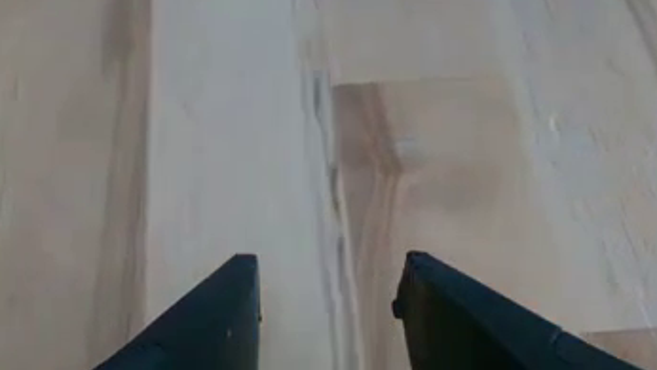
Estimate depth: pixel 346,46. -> 15.5 centimeters
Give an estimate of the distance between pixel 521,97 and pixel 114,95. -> 9.8 centimeters
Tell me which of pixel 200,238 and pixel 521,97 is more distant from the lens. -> Pixel 521,97
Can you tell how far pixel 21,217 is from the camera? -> 12.9 centimeters
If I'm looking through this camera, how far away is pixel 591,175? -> 14.5 centimeters
